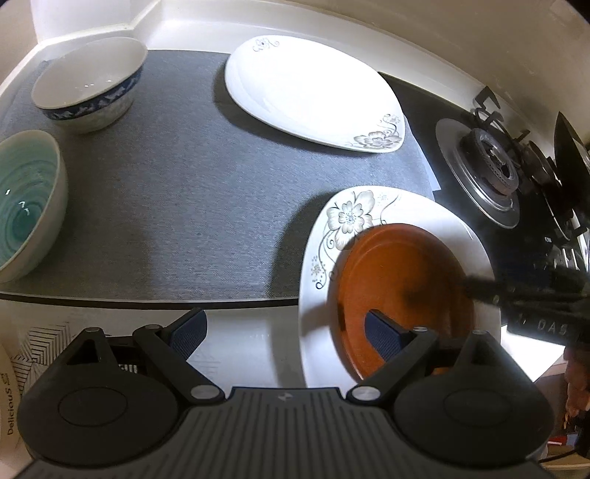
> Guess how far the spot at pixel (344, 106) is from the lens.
around 296 millimetres
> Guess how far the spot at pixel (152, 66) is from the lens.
around 259 millimetres
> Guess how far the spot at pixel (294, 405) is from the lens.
around 55 millimetres
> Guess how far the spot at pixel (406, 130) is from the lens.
around 319 millimetres
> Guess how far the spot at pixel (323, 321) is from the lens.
around 164 millimetres
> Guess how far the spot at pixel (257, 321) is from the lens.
around 187 millimetres
